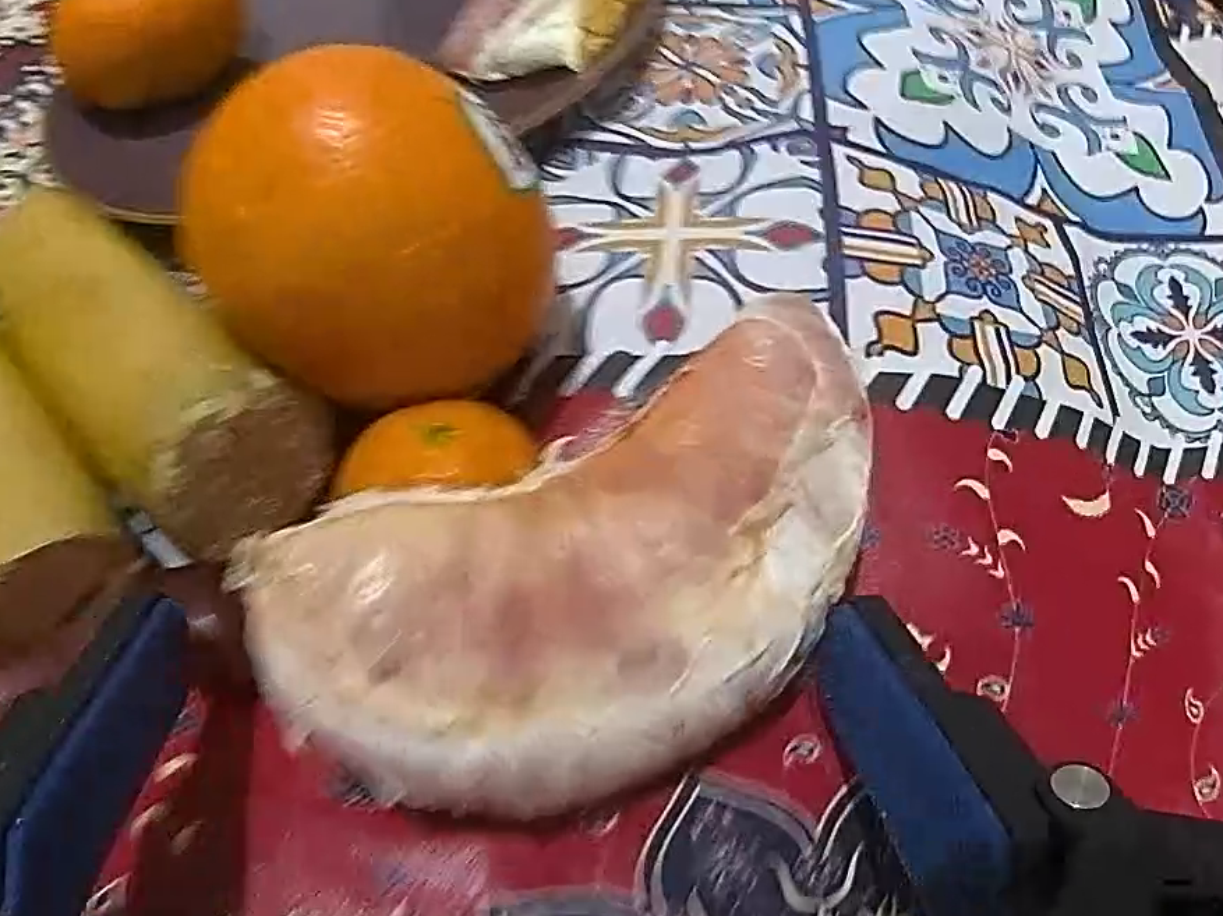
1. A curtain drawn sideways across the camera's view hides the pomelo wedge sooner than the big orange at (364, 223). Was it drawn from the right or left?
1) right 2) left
1
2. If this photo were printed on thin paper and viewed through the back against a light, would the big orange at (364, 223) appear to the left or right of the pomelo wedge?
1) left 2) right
2
